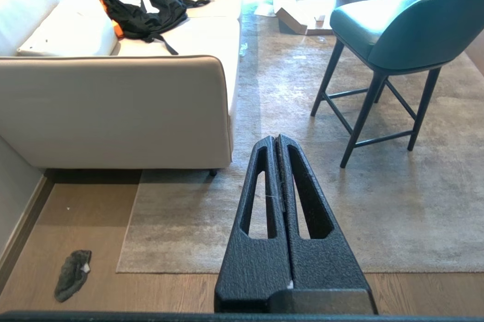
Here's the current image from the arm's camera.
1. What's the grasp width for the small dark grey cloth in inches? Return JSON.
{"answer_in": 4}
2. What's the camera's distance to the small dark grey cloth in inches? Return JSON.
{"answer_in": 44}
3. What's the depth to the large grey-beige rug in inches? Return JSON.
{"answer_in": 50}
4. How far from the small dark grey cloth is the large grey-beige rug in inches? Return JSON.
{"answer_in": 55}
